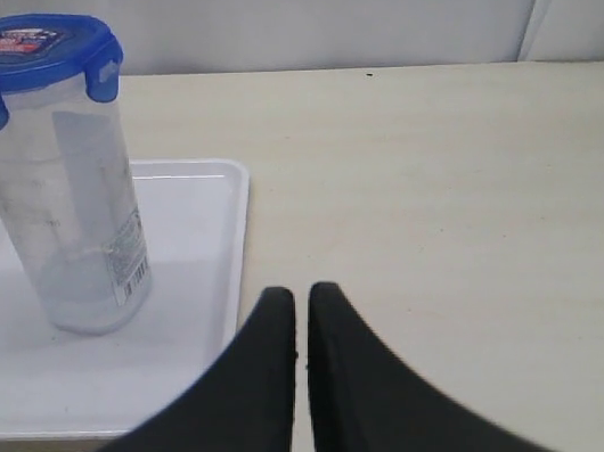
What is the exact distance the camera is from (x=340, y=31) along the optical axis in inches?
25.13

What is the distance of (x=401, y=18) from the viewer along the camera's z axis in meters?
0.63

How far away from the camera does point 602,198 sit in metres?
0.47

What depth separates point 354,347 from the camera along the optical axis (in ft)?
0.29

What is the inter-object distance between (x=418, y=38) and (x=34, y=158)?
506 mm

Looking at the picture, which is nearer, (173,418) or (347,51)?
(173,418)

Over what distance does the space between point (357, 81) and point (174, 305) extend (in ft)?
1.24

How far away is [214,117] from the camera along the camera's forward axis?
22.46 inches

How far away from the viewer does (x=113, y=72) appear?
26.5 centimetres

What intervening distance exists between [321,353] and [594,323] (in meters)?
0.33

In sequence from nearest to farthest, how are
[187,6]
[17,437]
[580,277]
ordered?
[17,437] < [580,277] < [187,6]

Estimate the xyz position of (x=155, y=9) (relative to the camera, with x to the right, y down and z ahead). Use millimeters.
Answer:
(-163, -242, 613)

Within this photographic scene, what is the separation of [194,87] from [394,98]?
22.5 centimetres

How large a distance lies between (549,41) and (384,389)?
26.87 inches

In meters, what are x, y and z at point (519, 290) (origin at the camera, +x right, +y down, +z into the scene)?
(0.145, 0.043, 0.388)

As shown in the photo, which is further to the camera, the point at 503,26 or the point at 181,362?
the point at 503,26

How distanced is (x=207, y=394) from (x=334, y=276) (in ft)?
1.06

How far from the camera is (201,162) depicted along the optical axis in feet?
1.61

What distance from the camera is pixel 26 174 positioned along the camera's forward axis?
262 millimetres

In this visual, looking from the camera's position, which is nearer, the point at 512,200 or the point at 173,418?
the point at 173,418

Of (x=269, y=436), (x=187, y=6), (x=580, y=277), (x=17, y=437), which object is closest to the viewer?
(x=269, y=436)

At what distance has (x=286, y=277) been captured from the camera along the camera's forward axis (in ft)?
1.29

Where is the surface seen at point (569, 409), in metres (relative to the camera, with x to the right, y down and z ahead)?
(0.144, 0.099, 0.319)
